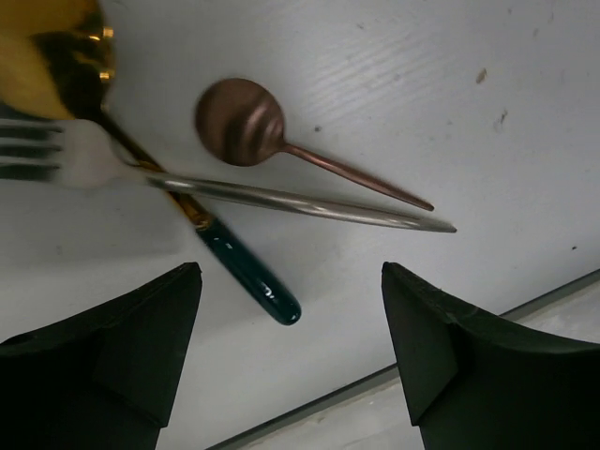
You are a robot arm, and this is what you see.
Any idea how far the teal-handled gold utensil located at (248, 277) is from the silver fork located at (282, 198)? Roughly 4.2 centimetres.
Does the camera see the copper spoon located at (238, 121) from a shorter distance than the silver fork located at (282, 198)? Yes
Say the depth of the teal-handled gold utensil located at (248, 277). Somewhere near 16.9 centimetres.
